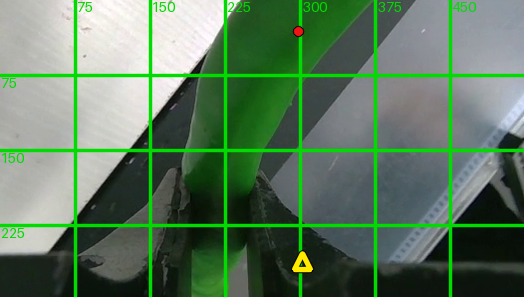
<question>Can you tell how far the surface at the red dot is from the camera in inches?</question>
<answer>The surface at the red dot sits about 3.5 inches away.</answer>
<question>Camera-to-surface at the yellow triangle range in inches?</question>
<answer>Depth: 2.9 inches.</answer>
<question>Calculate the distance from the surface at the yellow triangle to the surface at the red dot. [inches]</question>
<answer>That's roughly 1.8 inches.</answer>
